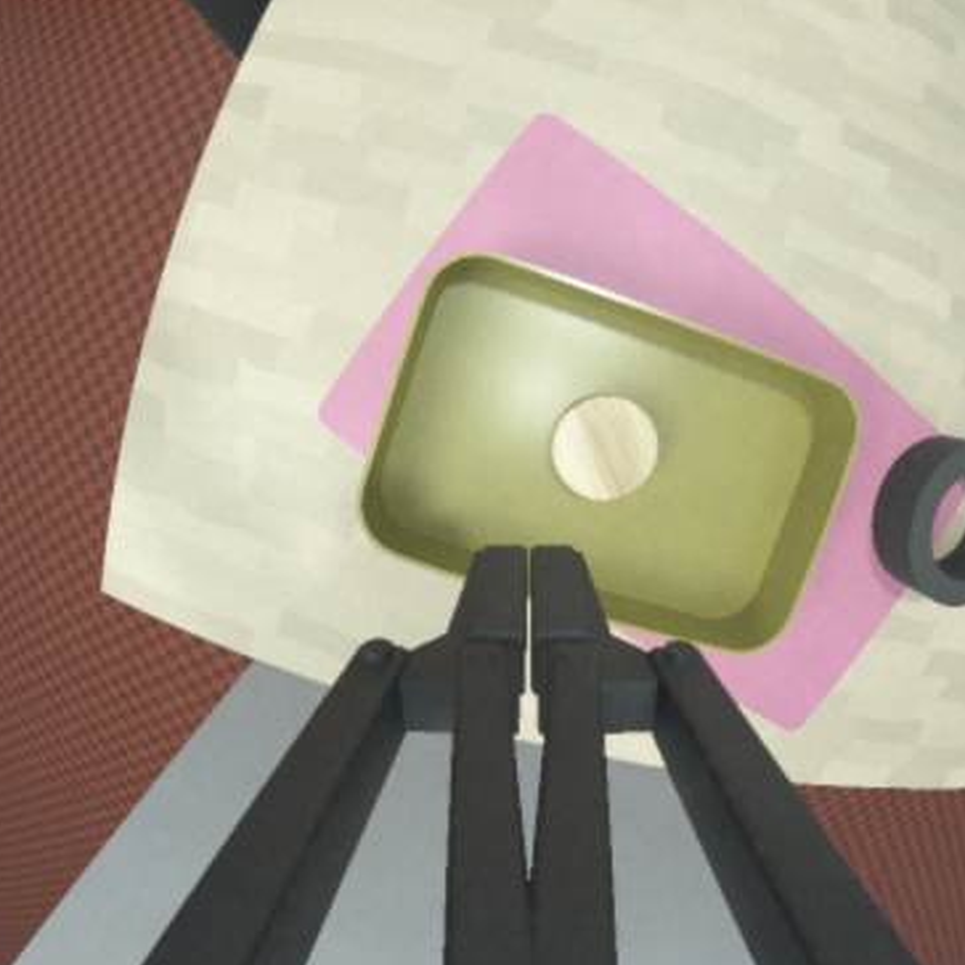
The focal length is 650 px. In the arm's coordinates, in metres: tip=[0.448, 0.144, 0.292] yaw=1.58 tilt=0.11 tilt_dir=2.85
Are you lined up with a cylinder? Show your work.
Cylinder: at (605, 446)
Where the gripper would land: (515, 438)
Error right in the picture: about 0.050 m
Error up in the picture: about -0.002 m
Picture right, in the arm's axes = (cos(yaw), sin(yaw)) = (cos(1.58), sin(1.58)) = (-0.009, 1.000)
Picture up, in the arm's axes = (-sin(yaw), cos(yaw)) = (-1.000, -0.009)
Move = error right * picture right + error up * picture up = 0.050 * (-0.009, 1.000) + (-0.002) * (-1.000, -0.009) = (0.002, 0.050) m
New position = tip + move = (0.448, 0.144) + (0.002, 0.050) = (0.450, 0.194) m
Distance to move = sqrt(0.002^2 + 0.050^2) = 0.050 m
Lined up (within 0.02 m)? 0.050 >= 0.02, so no
